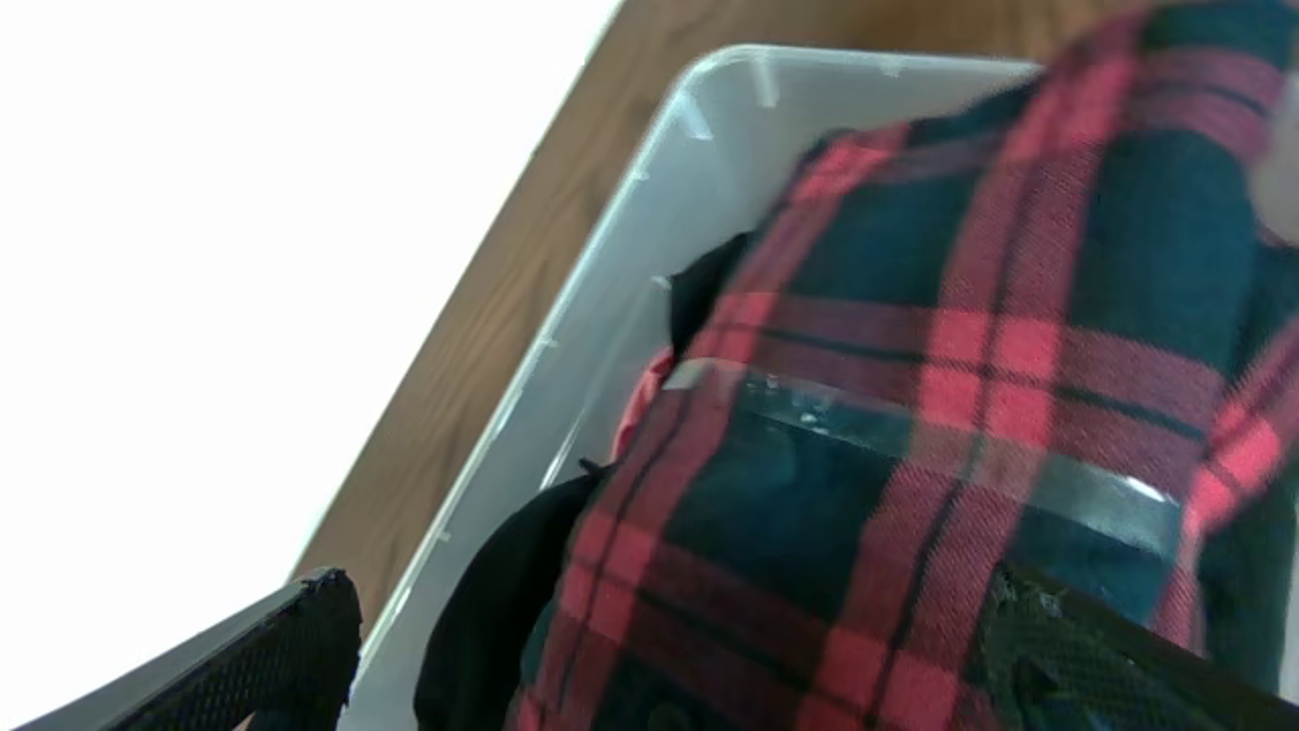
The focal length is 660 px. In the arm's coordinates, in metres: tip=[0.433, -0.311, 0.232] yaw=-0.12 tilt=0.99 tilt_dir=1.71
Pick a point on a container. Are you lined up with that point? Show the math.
Container: pixel (760, 98)
Spot straight below the gripper: (839, 679)
Error right in the image ≈ 0.008 m (measured in the arm's xy plane; from this camera angle, the point appears left of the landing spot)
Error up in the image ≈ 0.220 m
Image right, in the arm's axes = (cos(yaw), sin(yaw)) = (cos(-0.12), sin(-0.12)) = (0.993, -0.120)
Image up, in the arm's axes = (-sin(yaw), cos(yaw)) = (0.120, 0.993)
Move = error right × image right + error up × image up = 0.008 × (0.993, -0.120) + 0.220 × (0.120, 0.993) = (0.034, 0.217) m
Target = tip + move = (0.433, -0.311) + (0.034, 0.217) = (0.467, -0.094) m
Length of the move = √(0.034² + 0.217²) = 0.220 m
Lined up (within 0.02 m)? 0.220 ≥ 0.02, so no
